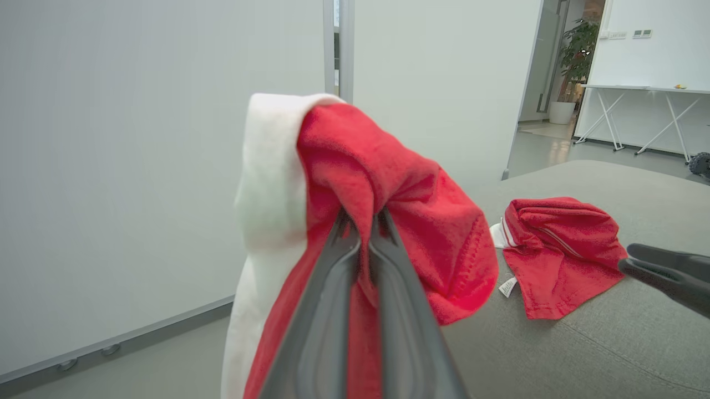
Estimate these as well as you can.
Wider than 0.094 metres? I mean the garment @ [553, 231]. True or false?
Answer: true
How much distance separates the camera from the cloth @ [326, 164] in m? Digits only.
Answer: 0.088
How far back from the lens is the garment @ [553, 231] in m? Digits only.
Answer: 0.410
